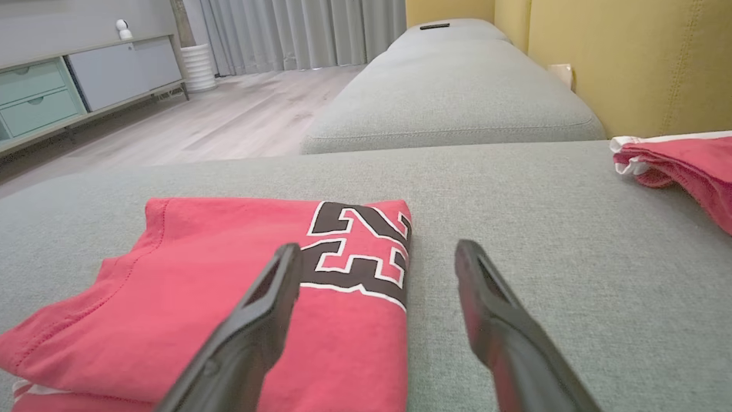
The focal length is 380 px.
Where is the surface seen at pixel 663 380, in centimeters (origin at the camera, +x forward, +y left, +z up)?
(16.9, -14.0, -8.2)

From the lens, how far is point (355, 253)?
214 millimetres

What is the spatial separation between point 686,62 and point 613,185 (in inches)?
12.99

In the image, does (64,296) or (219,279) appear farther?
(64,296)

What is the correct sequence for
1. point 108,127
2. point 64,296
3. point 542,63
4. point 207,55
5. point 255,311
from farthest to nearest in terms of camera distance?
point 207,55, point 108,127, point 542,63, point 64,296, point 255,311

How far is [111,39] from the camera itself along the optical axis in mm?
2802

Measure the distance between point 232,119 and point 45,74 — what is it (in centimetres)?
94.3

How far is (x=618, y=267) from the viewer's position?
23.0 centimetres

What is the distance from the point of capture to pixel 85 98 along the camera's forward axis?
217.8 cm

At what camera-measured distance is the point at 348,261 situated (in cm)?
21.0

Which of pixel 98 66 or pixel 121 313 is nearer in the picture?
pixel 121 313

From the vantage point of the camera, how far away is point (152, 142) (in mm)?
2104

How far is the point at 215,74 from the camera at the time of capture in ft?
13.43

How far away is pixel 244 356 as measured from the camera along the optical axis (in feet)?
0.23

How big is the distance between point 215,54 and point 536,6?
11.693 feet

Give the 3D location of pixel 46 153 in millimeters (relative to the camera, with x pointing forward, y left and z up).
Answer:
(2168, 1830, 300)

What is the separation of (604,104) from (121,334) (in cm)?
79.7

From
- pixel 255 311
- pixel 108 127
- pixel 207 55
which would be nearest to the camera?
pixel 255 311

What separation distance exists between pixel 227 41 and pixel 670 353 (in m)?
4.44

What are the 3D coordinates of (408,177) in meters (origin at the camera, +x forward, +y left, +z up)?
(0.375, -0.042, 0.028)

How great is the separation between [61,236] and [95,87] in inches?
93.92

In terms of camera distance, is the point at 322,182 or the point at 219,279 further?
the point at 322,182

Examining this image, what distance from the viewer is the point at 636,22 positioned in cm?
58.5
